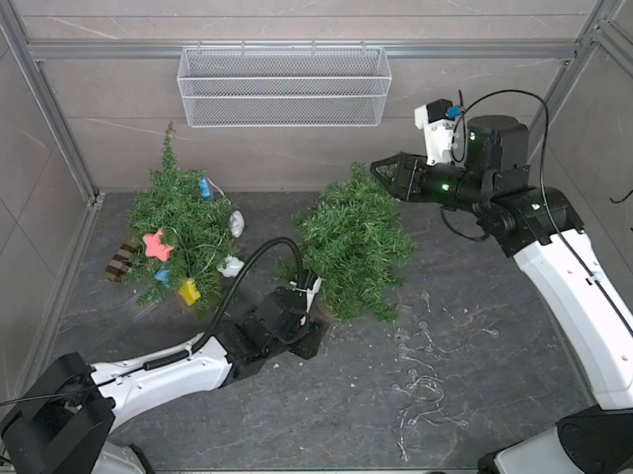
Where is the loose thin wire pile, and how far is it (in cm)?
(424, 391), 87.3 cm
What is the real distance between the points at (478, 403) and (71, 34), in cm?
113.3
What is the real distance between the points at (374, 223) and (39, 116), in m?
0.825
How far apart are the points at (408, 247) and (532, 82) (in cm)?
55.3
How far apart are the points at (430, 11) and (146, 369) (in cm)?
85.8
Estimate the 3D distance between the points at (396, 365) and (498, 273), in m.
0.370
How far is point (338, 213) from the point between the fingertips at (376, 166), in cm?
9.9
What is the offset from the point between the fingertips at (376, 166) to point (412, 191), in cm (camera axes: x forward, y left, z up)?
-9.0, -3.2, -4.8
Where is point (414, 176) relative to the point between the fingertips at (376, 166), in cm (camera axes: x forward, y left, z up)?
-9.8, -3.1, -2.9
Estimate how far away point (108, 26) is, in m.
0.913
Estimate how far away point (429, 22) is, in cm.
90.7
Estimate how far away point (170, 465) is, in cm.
79.0
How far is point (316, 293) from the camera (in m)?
0.765
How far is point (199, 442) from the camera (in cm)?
81.5
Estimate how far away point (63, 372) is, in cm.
45.6
